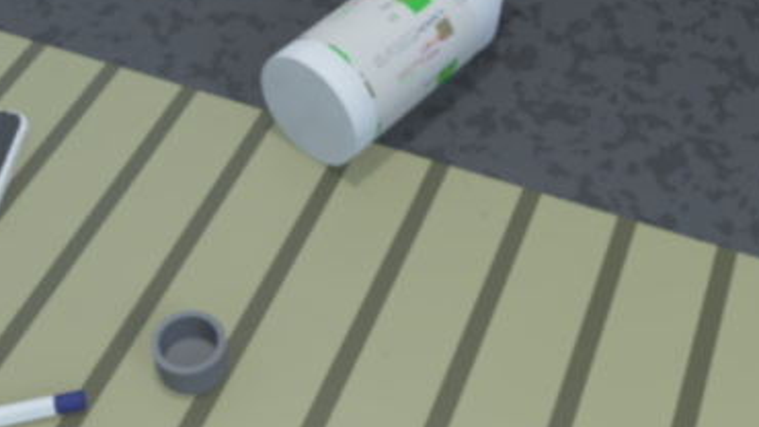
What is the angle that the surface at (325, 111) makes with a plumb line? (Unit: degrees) 0 degrees
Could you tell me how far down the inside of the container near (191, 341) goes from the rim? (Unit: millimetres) 15 millimetres
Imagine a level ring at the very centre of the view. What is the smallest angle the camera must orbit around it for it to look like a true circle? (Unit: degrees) 40 degrees
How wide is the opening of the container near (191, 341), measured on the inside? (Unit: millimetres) 25 millimetres
